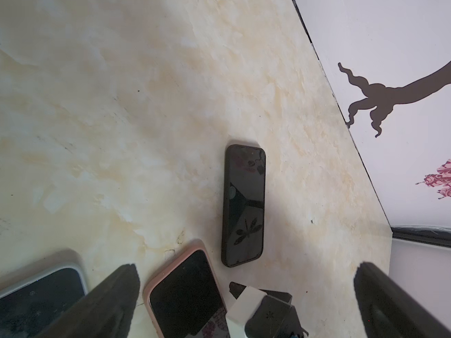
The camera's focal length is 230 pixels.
To place the black case @ (243, 205) at the grey case @ (11, 314), the robot would have to move it horizontally to the left in the image.
Relative to the black case @ (243, 205), the grey case @ (11, 314) in camera depth is closer.
Toward the black case @ (243, 205), the grey case @ (11, 314) must move in the image in this vertical direction: up.
